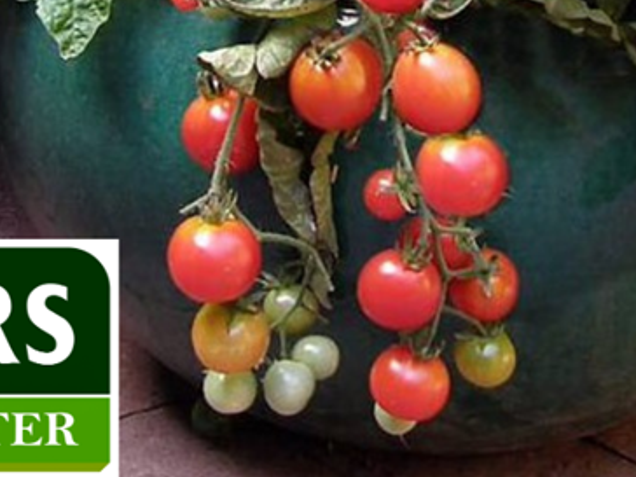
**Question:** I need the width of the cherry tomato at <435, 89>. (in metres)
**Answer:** about 0.032m

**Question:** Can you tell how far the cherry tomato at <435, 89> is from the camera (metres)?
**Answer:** about 1.116m

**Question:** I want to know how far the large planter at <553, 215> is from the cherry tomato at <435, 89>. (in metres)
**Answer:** about 0.134m

